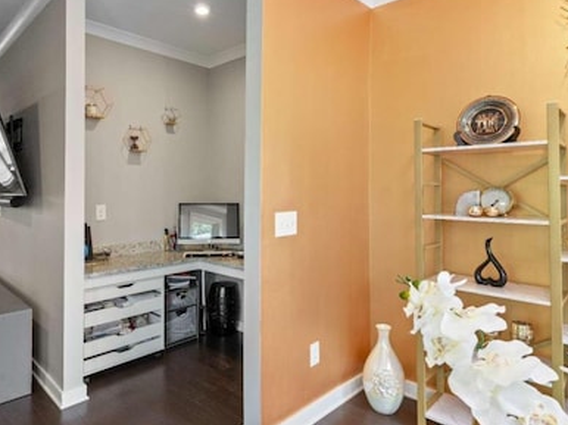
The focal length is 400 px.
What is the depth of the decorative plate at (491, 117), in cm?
218.2
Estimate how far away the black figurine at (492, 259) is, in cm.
213.5
